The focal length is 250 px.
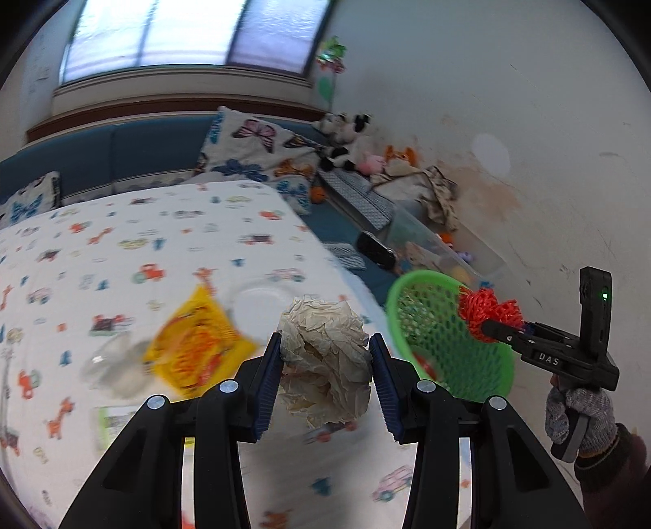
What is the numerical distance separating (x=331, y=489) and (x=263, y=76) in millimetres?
2106

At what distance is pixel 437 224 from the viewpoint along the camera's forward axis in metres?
0.979

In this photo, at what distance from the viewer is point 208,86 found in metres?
1.223

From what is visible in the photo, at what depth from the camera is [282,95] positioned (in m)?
1.546

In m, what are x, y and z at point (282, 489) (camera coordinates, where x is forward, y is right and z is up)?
(0.146, -0.034, -0.171)

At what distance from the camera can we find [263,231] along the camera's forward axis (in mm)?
396

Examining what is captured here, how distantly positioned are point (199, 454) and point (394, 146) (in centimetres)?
136.0

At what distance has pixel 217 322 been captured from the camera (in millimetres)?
214

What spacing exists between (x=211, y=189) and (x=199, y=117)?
766mm

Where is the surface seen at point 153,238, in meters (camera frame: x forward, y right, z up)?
(0.308, -0.256, 0.057)

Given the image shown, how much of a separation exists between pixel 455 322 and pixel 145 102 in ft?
5.404

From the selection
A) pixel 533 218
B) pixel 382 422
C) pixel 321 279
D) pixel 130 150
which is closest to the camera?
pixel 382 422

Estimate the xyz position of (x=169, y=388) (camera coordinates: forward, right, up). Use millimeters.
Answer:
(179, -141, -101)

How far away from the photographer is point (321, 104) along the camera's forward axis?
1.519 meters

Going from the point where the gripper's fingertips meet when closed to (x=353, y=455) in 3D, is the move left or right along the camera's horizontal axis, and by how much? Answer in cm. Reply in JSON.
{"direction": "right", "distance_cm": 2.6}

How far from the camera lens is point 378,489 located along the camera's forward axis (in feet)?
0.527

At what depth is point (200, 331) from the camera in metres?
0.197

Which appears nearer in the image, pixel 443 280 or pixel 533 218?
pixel 443 280

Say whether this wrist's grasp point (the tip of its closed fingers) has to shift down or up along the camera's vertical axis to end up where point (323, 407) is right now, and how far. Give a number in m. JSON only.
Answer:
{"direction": "down", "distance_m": 0.029}

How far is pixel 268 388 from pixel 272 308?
0.206 m

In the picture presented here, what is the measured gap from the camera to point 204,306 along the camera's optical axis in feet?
0.702

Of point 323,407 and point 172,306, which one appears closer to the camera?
point 323,407

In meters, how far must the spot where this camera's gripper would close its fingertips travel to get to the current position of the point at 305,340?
0.023

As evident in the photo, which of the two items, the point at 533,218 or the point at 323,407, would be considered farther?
the point at 533,218

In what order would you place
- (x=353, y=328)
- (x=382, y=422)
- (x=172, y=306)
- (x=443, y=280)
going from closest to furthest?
(x=353, y=328) < (x=382, y=422) < (x=172, y=306) < (x=443, y=280)

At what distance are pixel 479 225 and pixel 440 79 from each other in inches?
28.45

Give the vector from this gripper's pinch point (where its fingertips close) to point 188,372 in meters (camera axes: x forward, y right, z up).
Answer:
(0.044, -0.112, -0.044)
